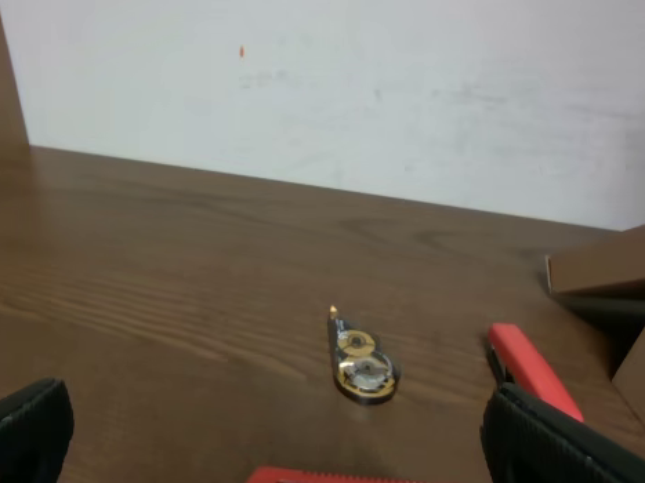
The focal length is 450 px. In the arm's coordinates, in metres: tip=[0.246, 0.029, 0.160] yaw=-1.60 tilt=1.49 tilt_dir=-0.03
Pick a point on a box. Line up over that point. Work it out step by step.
Box: at (613, 269)
Where the gripper would land: below the image
Offset right in the image ≈ 0.265 m
Offset up in the image ≈ 0.222 m
Image right, in the arm's axes = (cos(yaw), sin(yaw)) = (cos(-1.60), sin(-1.60)) = (-0.029, -1.000)
Image up, in the arm's axes = (-sin(yaw), cos(yaw)) = (1.000, -0.029)
Move = offset right · image right + offset up · image up = 0.265 · (-0.029, -1.000) + 0.222 · (1.000, -0.029) = (0.214, -0.271) m
Target = tip + move = (0.246, 0.029) + (0.214, -0.271) = (0.460, -0.242) m
Distance to move = √(0.214² + (-0.271)²) = 0.345 m
Lined up to begin with (within 0.02 m)? 0.345 ≥ 0.02, so no
